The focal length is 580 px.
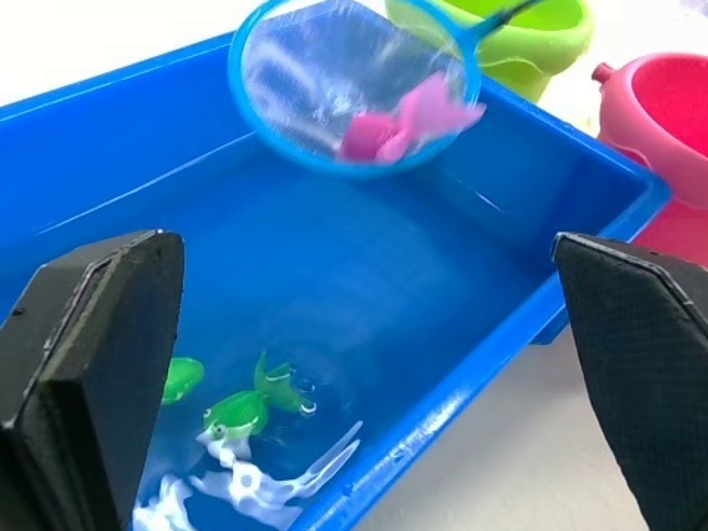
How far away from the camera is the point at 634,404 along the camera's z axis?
0.076m

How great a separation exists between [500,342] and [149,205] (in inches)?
6.90

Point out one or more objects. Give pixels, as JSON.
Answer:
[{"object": "pink fish", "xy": [404, 121]}]

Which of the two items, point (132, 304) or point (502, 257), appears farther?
point (502, 257)

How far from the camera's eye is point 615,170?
0.822 feet

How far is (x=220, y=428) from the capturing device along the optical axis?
0.647 feet

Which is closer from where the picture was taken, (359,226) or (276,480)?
(276,480)

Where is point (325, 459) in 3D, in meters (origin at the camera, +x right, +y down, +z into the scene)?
(-0.010, 0.067, 0.200)

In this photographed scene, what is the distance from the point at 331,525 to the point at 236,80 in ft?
0.457

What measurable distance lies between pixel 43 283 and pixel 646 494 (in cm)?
7.9

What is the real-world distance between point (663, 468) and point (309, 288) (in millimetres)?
194

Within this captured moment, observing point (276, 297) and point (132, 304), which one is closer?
point (132, 304)

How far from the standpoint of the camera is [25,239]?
0.764 ft

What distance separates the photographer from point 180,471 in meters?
0.187

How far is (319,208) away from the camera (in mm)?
292

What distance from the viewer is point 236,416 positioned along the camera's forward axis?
20.1 cm

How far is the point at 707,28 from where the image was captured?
1.788 ft

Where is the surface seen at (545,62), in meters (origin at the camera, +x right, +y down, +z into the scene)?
(0.104, -0.111, 0.322)
